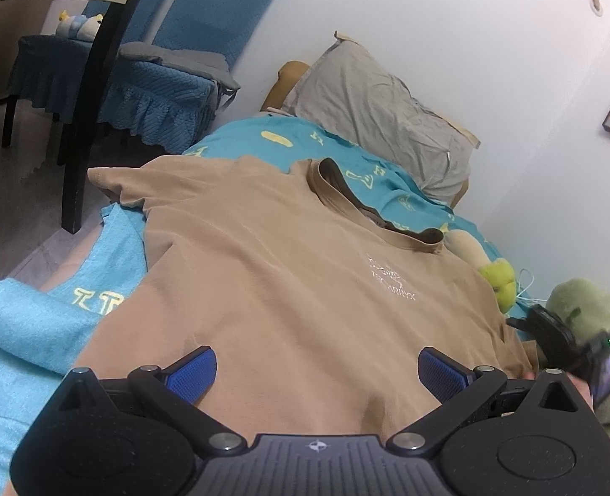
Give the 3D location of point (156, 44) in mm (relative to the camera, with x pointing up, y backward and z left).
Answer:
(794, -916, 575)

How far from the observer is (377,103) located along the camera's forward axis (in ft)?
2.954

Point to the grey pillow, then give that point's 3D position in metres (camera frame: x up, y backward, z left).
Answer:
(382, 116), at (0.422, -0.910, -0.241)

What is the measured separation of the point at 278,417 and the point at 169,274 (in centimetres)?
9.8

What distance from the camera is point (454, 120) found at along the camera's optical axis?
1090 millimetres

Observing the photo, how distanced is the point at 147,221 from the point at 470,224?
1.150 meters

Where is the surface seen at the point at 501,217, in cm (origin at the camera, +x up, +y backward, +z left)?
(15.5, -121.9, -88.7)

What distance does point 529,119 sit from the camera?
1036 mm

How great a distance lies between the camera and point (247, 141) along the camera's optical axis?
1.725 ft

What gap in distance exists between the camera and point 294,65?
3.158 feet

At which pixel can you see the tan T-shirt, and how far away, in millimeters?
[281, 293], 222 millimeters

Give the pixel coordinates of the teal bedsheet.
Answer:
(357, 175)

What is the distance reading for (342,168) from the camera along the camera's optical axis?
0.660m

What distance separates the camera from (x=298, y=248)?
0.285 metres

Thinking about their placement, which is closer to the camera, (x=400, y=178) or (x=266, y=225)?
(x=266, y=225)

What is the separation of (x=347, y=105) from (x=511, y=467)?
98.9 centimetres

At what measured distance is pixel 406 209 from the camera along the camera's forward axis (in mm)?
679

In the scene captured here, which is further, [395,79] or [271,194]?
[395,79]

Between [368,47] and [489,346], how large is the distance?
109.9 cm

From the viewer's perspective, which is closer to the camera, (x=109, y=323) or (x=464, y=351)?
(x=109, y=323)
